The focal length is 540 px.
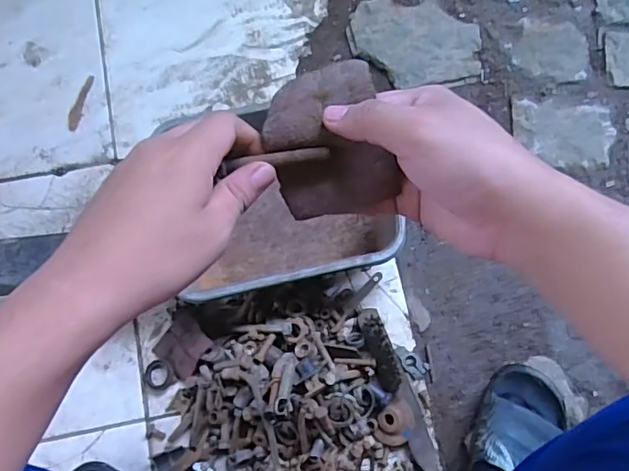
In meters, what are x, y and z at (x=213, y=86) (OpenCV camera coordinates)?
(-0.164, -0.243, 0.891)

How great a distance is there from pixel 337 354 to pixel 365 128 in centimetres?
49.9

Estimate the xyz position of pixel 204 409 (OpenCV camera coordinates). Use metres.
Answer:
(-0.148, 0.234, 0.719)

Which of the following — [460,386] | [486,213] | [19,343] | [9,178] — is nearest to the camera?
[19,343]

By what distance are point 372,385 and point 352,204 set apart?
1.484 ft

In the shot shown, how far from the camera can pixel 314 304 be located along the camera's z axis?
78.5 cm

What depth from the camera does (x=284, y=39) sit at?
2.997 feet

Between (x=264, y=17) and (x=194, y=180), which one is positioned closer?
(x=194, y=180)

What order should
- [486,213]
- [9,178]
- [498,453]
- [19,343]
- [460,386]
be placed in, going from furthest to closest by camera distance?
[9,178], [460,386], [498,453], [486,213], [19,343]

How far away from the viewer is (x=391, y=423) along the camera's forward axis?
0.74m

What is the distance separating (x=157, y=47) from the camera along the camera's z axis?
0.90 meters

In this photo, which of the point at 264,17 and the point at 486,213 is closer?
the point at 486,213

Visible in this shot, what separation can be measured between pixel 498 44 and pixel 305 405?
65.7 centimetres

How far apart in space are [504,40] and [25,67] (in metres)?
0.79

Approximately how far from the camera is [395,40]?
880mm

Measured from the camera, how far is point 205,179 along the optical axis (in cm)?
30.9

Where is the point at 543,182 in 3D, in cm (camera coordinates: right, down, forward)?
(12.0, -2.8, 27.9)

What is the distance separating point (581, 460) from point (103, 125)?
808 mm

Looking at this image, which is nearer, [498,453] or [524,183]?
[524,183]

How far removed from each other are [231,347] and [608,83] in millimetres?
729

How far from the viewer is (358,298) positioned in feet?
2.62

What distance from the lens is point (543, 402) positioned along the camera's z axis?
0.70 metres

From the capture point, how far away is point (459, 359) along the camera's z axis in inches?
30.72
